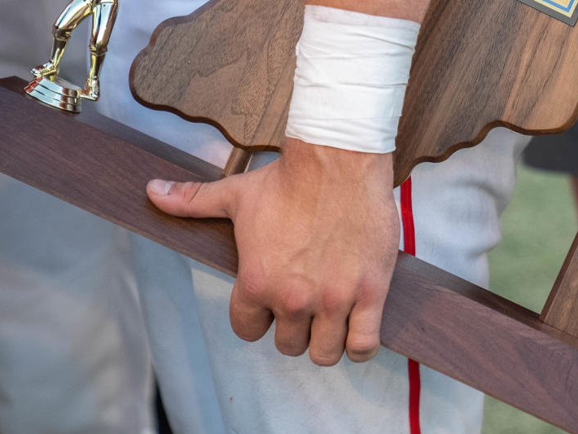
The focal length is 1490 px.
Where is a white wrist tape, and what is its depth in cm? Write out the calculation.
Location: (350, 78)
Edges: (337, 146), (362, 14)
Apparent size = √((362 − 337)² + (146 − 14)²) = 134 px
Actual size ≈ 7.4 cm
Distance from the camera = focal length × actual size / apparent size = 1490 × 7.4 / 134 = 82.3 cm
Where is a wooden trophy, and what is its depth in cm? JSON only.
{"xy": [490, 32], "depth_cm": 88.3}
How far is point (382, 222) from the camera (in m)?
0.824
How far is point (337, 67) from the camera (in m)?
0.820
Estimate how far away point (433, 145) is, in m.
0.882
